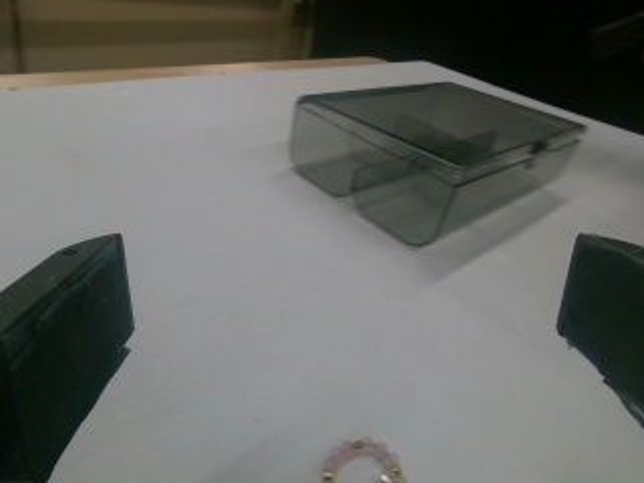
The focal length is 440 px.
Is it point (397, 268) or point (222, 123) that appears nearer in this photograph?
point (397, 268)

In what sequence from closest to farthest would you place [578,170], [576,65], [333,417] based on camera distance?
[333,417]
[578,170]
[576,65]

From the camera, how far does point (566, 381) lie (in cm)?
18.7

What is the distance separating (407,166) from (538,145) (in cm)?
11.2

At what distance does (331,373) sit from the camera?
16.6 cm

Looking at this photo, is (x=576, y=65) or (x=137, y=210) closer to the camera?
(x=137, y=210)

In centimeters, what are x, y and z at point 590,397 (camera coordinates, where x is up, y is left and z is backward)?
(-6.3, -10.9, -18.2)

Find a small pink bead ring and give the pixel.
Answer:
(361, 463)

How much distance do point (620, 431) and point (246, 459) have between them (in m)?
0.142

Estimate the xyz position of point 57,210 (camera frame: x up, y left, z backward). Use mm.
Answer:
(16, 135, -215)

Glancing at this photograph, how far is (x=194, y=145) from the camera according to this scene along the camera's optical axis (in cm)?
31.0

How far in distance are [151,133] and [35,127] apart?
77 mm

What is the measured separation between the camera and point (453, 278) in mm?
233

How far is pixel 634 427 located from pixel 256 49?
1.910 meters

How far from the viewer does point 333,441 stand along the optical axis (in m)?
0.142

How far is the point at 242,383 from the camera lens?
0.503 ft

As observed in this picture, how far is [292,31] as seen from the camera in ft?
6.157

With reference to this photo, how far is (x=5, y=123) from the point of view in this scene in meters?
0.285
